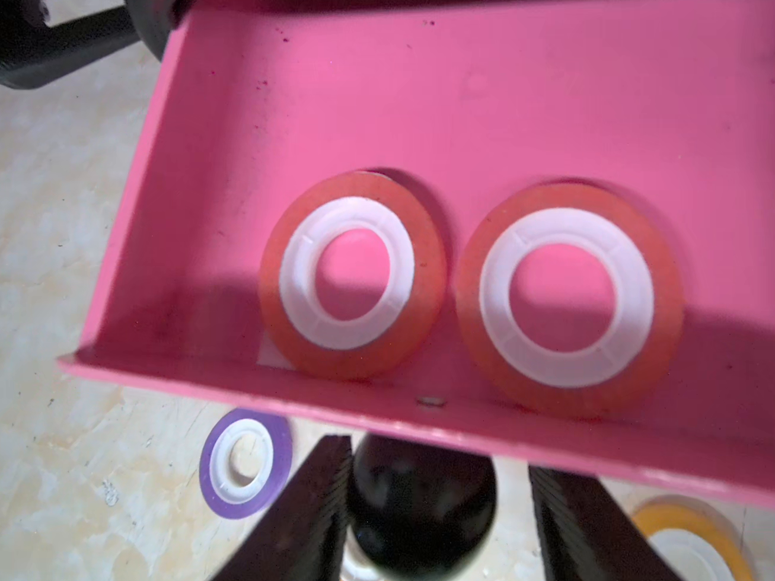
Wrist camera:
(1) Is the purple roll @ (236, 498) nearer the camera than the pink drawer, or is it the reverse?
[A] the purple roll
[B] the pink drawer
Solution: B
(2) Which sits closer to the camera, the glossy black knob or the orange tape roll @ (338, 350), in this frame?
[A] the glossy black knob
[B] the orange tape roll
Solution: A
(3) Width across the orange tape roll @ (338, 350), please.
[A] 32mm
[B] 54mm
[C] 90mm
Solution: B
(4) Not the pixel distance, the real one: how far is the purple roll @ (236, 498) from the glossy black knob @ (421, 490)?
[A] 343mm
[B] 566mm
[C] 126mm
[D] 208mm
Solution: D
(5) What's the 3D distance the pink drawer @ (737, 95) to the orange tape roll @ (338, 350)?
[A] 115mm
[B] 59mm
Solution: A
